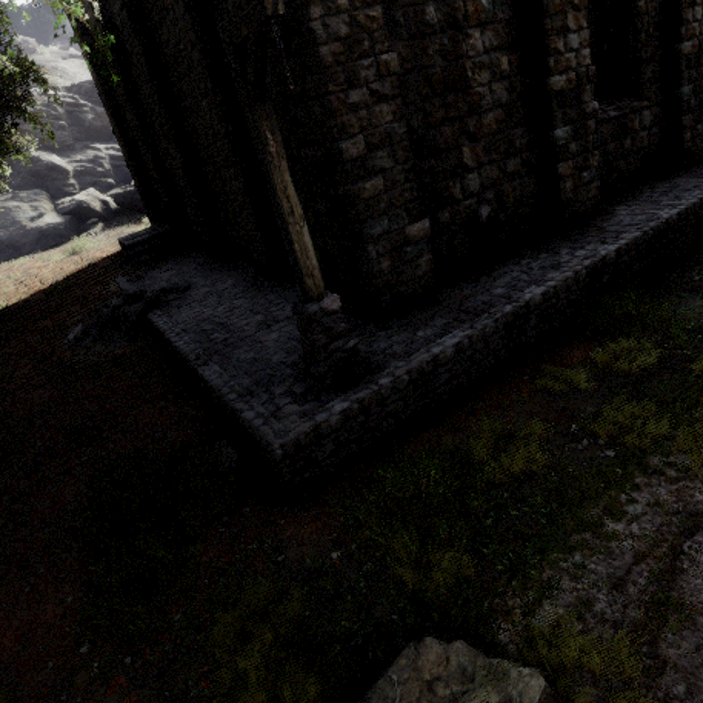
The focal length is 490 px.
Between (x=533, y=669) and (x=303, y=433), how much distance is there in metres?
3.27

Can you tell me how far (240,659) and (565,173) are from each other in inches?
387

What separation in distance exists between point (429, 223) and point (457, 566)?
5.91 metres

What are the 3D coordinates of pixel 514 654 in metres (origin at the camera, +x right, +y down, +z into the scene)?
(1.21, 2.24, 3.98)

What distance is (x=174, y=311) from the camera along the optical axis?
41.4 feet

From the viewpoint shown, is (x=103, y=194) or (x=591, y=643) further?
(x=103, y=194)

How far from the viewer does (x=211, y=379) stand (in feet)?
26.8

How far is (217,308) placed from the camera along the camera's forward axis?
11.9 metres

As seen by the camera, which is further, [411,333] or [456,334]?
[411,333]

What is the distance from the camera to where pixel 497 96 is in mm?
8882

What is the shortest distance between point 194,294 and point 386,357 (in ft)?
26.3

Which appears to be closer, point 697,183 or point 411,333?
point 411,333

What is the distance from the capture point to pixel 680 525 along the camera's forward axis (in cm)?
477

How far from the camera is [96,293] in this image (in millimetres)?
17050

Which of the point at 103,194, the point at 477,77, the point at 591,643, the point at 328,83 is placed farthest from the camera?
the point at 103,194

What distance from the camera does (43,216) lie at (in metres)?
27.8

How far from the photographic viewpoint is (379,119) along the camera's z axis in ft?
24.4

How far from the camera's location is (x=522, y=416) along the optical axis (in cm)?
684

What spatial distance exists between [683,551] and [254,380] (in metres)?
5.75

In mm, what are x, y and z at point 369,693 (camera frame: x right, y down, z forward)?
(124, 2526, 3959)

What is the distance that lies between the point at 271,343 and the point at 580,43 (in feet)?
27.2

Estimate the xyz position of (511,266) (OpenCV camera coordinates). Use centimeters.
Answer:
(306, -168, 951)

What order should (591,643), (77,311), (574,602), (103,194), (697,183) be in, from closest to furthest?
1. (591,643)
2. (574,602)
3. (697,183)
4. (77,311)
5. (103,194)
